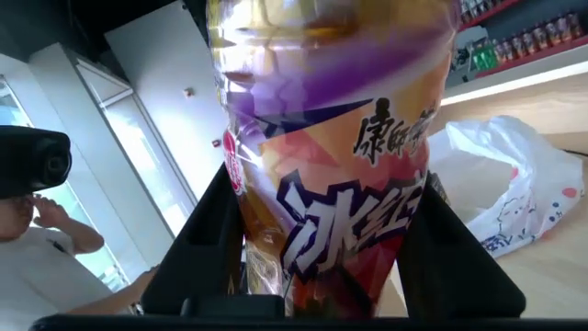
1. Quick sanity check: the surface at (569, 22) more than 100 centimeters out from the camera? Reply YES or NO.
YES
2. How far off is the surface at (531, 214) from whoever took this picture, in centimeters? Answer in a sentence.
Measured from the camera, the surface at (531, 214) is 31.7 centimeters away.
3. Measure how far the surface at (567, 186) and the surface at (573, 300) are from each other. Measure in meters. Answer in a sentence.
Measured in 3D, the distance from the surface at (567, 186) to the surface at (573, 300) is 0.162 meters.
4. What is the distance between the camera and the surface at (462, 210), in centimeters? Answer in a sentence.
The surface at (462, 210) sits 43.2 centimeters from the camera.
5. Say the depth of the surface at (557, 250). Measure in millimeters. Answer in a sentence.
The surface at (557, 250) has a depth from the camera of 285 millimeters.
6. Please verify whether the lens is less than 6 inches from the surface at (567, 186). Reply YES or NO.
NO
